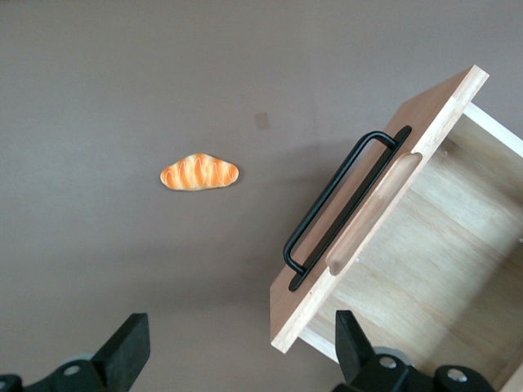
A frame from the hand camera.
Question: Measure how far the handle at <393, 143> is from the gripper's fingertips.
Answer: 235mm

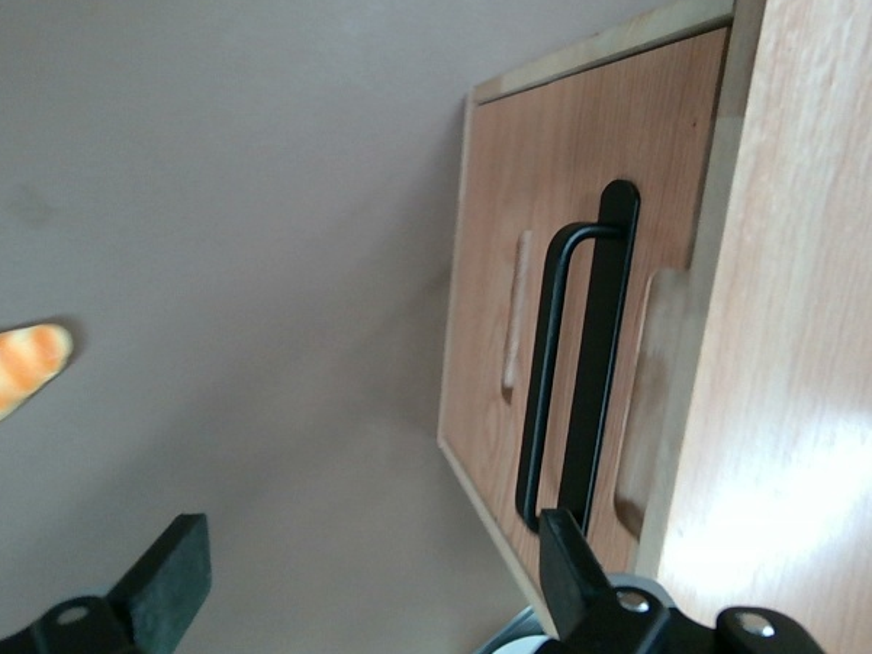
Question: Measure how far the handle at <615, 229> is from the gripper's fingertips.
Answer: 175mm

